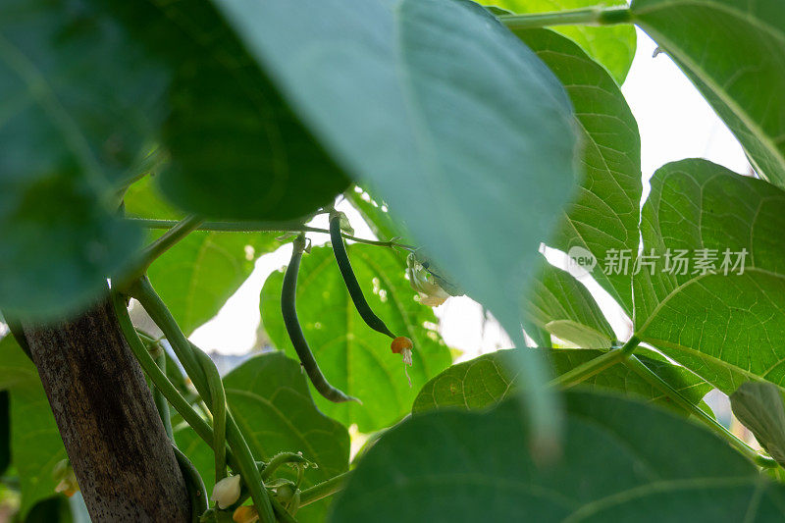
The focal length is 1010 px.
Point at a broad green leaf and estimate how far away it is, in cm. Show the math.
Location: (506, 381)
Edge pixels: (421, 390), (706, 384)
Apparent span = sqrt((706 - 421)**2 + (390 - 384)**2) = 285 px
Real span ~ 10.3 cm
Distance = focal length * real span / apparent span = 1010 * 10.3 / 285 = 36.5 cm
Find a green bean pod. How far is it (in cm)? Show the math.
Location: (296, 328)
Edge pixels: (294, 241), (324, 396)
Apparent span = sqrt((324 - 294)**2 + (396 - 241)**2) = 158 px
Real span ~ 5.9 cm
Distance = focal length * real span / apparent span = 1010 * 5.9 / 158 = 37.7 cm
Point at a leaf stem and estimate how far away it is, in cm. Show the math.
Location: (261, 230)
Edge pixels: (128, 218), (414, 247)
Apparent span = sqrt((414 - 128)**2 + (247 - 218)**2) = 287 px
Real span ~ 9.5 cm
Distance = focal length * real span / apparent span = 1010 * 9.5 / 287 = 33.4 cm
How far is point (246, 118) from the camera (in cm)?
24.3
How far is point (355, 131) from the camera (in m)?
0.183
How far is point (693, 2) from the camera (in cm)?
28.6
